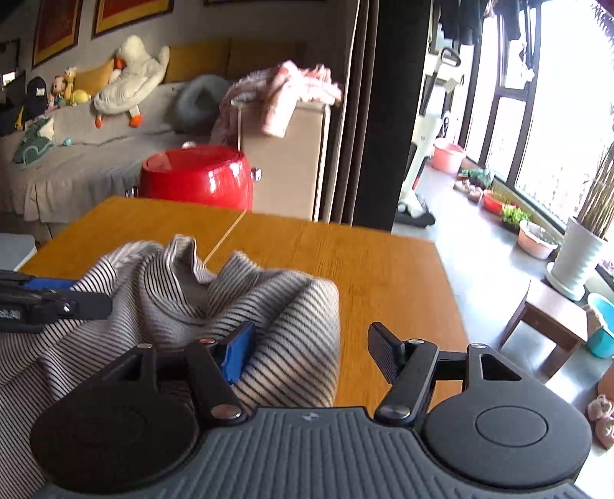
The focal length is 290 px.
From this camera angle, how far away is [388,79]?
98.2 centimetres

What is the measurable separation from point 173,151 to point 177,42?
1.27 meters

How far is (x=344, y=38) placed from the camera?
2.457 feet

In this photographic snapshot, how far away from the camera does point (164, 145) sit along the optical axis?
3.337 feet

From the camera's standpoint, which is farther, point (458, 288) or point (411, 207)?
point (411, 207)

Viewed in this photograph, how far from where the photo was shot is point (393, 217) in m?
1.45

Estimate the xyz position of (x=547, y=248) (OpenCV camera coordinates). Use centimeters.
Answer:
(162.0, -7.9, 146.2)

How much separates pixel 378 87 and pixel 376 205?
0.56m

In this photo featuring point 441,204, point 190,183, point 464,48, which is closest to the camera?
point 190,183

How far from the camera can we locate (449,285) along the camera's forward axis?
30.4 cm

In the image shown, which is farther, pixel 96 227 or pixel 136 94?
pixel 136 94

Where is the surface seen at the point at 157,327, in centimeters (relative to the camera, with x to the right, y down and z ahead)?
(-9.4, 4.1, 15.5)

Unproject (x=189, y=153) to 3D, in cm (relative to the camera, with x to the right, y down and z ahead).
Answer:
(-27.5, -24.2, 57.4)

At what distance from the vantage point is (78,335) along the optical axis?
141 mm

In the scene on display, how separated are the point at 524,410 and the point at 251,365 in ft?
0.33

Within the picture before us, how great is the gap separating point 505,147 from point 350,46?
262.0 cm

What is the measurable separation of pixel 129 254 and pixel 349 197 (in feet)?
3.02

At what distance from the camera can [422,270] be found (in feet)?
1.06

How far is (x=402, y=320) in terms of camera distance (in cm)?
25.3

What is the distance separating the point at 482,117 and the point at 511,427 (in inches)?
153.85

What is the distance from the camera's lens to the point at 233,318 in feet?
0.48

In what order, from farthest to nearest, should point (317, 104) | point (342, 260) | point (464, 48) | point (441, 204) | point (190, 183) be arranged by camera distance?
1. point (464, 48)
2. point (441, 204)
3. point (317, 104)
4. point (190, 183)
5. point (342, 260)

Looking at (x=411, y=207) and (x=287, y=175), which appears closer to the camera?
(x=287, y=175)
